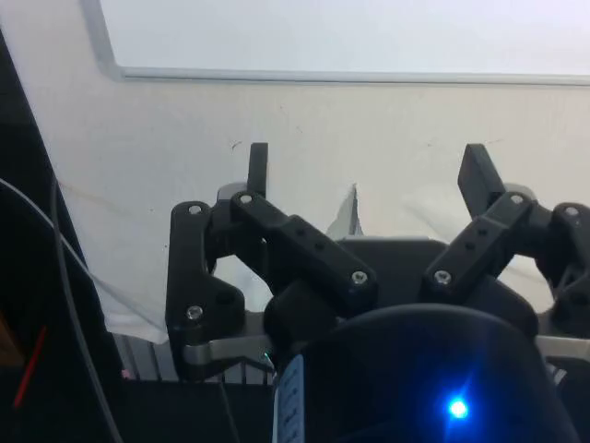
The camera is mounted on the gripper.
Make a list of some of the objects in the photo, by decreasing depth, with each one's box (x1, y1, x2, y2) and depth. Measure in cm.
red stick: [13, 326, 46, 409]; 108.8 cm
whiteboard: [87, 0, 590, 84]; 55.3 cm

